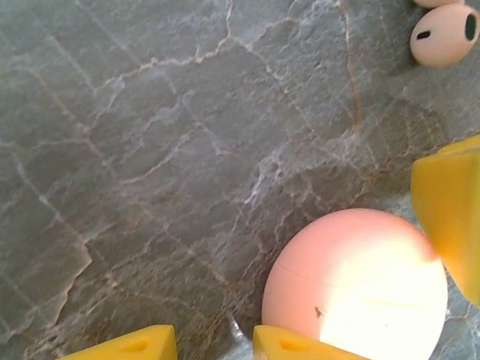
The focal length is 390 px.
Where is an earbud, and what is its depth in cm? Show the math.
Position in the image: (445, 34)
Endpoints: (425, 14), (464, 54)
Size in the image = √((464 - 425)² + (54 - 14)²) = 56 px
Physical size ≈ 1.5 cm
Distance from the camera = focal length · physical size / size in the image = 390 · 1.5 / 56 = 10.4 cm
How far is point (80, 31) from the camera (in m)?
0.079
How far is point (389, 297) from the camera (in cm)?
9.2
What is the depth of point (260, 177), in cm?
9.8
